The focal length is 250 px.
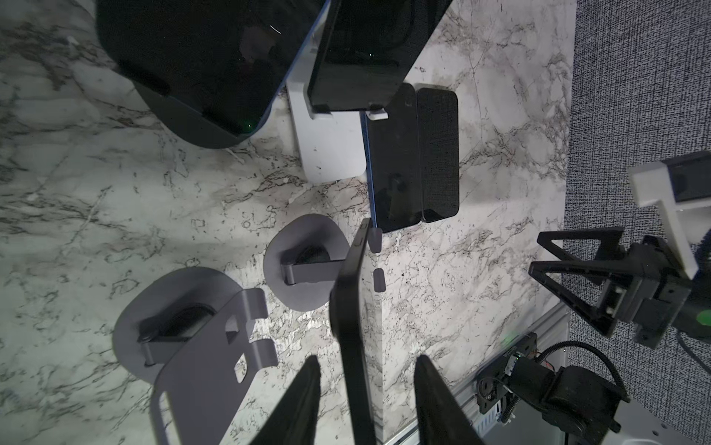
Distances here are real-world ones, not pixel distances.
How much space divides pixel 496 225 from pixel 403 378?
0.875 ft

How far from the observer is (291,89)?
0.678ft

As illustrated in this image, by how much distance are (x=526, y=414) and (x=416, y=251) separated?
515 millimetres

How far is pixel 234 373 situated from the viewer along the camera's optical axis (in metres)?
0.15

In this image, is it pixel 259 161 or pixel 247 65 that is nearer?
pixel 247 65

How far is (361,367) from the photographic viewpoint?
0.248 ft

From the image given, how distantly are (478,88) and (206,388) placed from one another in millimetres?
421

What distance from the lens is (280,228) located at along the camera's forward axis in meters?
0.22

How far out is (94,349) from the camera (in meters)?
0.16

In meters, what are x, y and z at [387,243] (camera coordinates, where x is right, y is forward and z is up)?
(0.026, 0.289, -0.016)

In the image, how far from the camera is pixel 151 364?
0.17 meters

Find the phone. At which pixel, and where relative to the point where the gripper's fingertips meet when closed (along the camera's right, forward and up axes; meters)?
(348, 308), offset (-0.004, -0.018, 0.028)

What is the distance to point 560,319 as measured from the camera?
0.61 meters

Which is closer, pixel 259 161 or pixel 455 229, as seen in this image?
pixel 259 161

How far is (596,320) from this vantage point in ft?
0.75

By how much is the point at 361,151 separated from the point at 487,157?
23.2cm

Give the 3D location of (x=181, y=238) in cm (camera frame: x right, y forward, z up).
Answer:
(-13.4, 18.0, -0.7)
